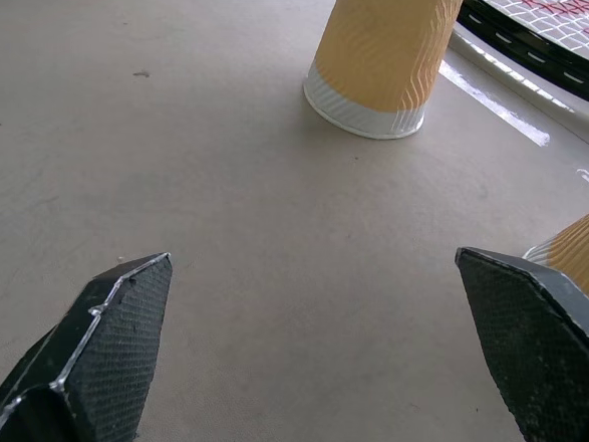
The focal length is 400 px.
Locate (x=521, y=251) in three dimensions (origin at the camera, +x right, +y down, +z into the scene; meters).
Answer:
(0.105, 0.014, 0.188)

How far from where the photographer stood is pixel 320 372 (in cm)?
14.0

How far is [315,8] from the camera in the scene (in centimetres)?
29.6

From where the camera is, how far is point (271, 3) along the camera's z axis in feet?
0.958

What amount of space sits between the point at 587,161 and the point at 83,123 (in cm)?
28.0

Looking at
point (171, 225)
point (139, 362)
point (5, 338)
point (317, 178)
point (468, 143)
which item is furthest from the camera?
point (468, 143)

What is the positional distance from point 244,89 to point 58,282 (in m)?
0.141

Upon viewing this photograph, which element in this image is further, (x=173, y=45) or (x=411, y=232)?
(x=173, y=45)

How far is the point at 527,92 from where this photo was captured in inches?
10.58

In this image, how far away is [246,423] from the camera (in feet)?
0.413

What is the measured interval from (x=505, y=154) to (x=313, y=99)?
0.113 meters

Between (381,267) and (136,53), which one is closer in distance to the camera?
(381,267)

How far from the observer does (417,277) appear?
0.170 metres

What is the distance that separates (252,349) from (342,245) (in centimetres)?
6.0

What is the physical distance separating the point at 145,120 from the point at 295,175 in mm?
82

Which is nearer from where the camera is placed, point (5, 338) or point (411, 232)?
point (5, 338)

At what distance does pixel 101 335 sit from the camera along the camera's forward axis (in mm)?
65

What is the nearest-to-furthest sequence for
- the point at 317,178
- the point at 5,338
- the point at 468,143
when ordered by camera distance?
the point at 5,338
the point at 317,178
the point at 468,143

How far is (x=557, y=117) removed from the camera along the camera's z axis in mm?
260

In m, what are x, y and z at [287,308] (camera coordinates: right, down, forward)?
(-0.003, 0.034, 0.152)

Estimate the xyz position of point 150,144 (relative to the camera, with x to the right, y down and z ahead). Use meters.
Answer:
(-0.070, -0.037, 0.190)

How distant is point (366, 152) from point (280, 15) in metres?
0.141

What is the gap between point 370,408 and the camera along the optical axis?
0.442ft
